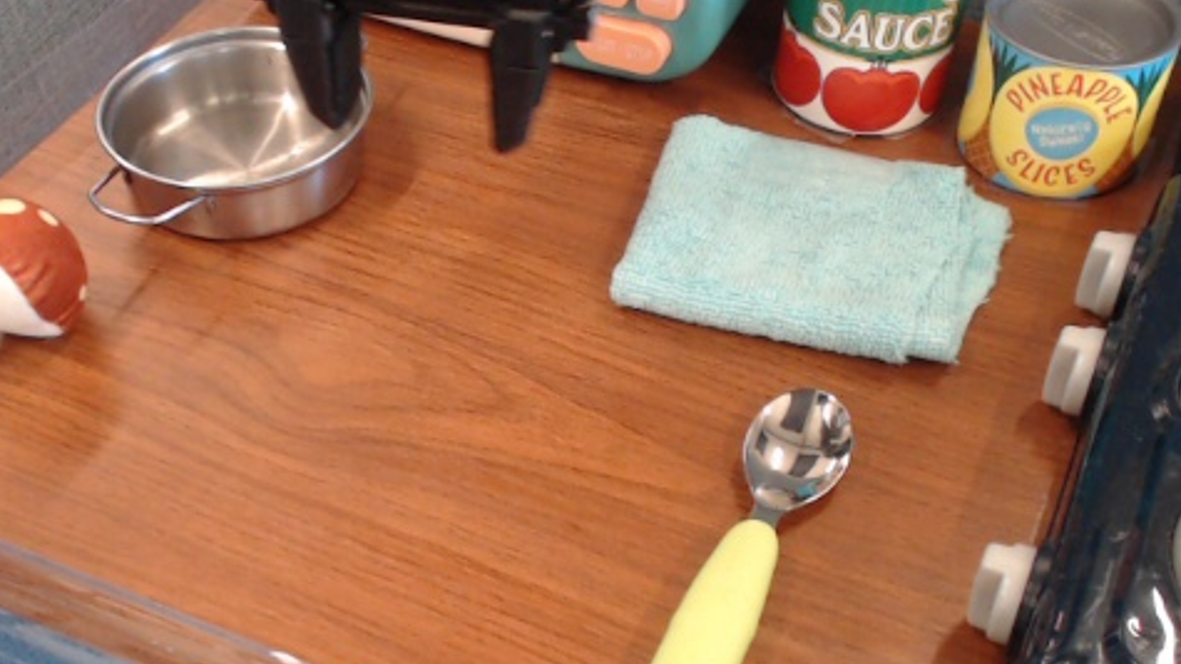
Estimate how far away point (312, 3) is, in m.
0.428
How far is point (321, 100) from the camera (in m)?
0.455
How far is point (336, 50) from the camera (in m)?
0.450
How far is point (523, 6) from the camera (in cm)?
41.8
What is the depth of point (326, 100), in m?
0.455
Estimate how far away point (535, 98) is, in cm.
43.6
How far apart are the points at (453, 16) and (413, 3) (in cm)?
1.2
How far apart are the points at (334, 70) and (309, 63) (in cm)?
0.9
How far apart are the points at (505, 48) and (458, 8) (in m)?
0.019
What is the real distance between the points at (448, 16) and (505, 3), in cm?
1.8
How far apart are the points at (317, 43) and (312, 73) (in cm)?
1.2
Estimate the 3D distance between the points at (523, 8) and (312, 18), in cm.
6.2
